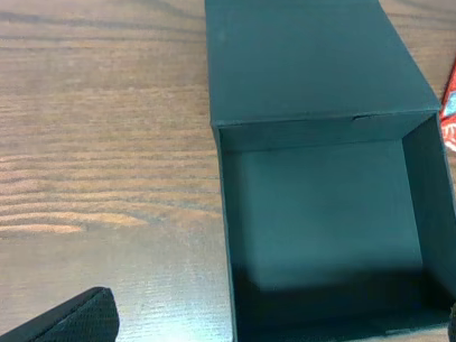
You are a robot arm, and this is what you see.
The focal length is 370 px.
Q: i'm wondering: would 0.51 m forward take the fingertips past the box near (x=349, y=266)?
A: yes
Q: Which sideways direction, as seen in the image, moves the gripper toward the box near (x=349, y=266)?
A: right
